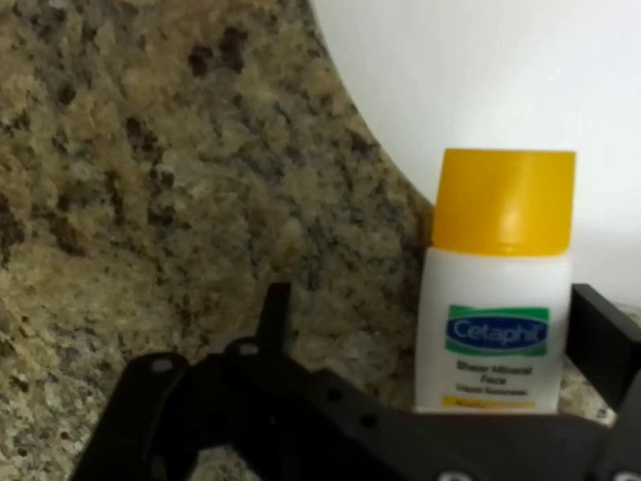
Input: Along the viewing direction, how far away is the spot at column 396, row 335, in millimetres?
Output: I'd estimate 170 mm.
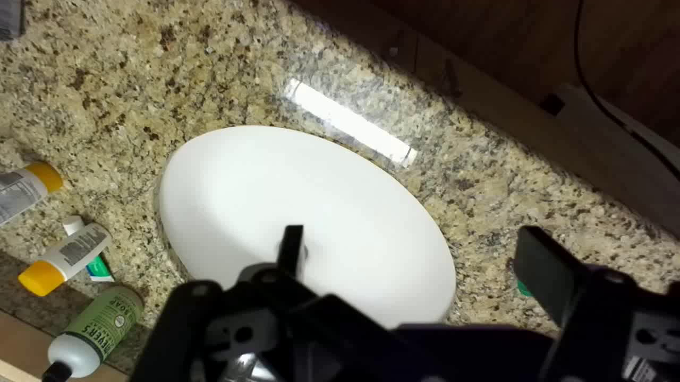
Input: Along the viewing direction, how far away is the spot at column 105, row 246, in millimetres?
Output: I'd estimate 569 mm.
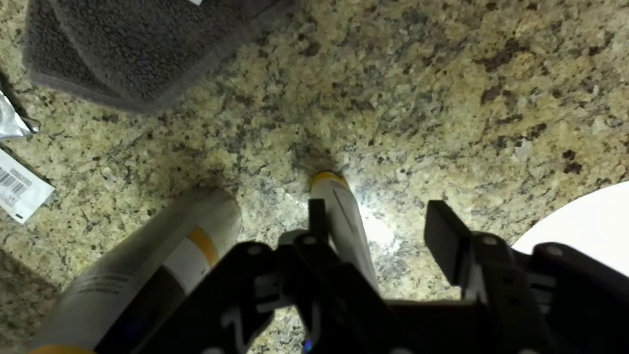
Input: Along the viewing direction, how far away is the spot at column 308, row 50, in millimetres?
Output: I'd estimate 256 mm.
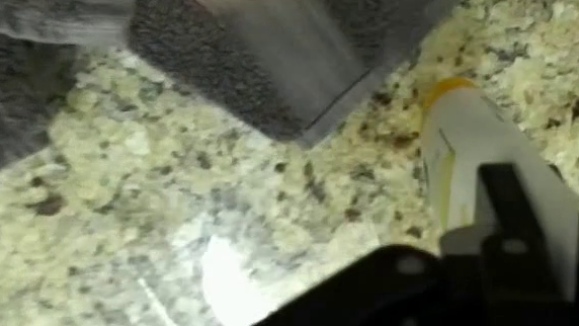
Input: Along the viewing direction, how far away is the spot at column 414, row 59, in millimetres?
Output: I'd estimate 322 mm.
